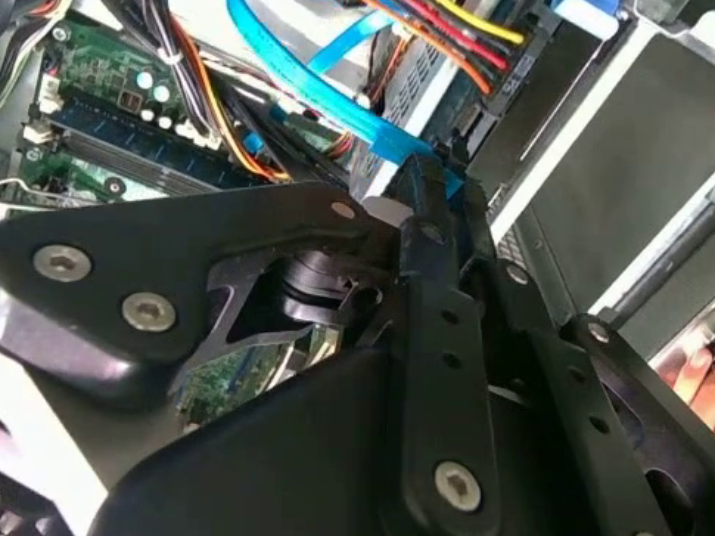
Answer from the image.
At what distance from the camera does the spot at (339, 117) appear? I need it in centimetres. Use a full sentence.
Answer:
The spot at (339, 117) is at a depth of 15.6 centimeters.
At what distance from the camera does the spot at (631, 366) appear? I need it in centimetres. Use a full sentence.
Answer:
The spot at (631, 366) is at a depth of 11.0 centimeters.
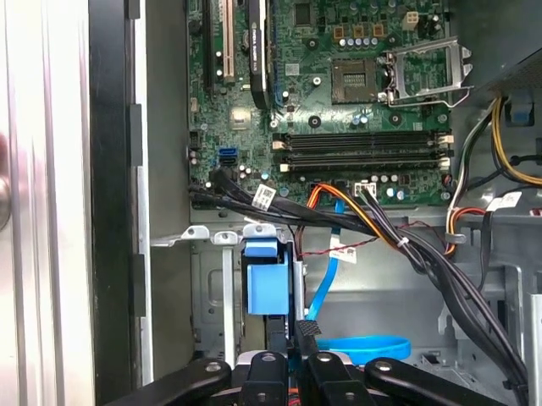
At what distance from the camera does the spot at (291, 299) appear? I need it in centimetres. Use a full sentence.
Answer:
The spot at (291, 299) is at a depth of 18.5 centimeters.
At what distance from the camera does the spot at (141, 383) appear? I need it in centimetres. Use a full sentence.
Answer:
The spot at (141, 383) is at a depth of 16.7 centimeters.
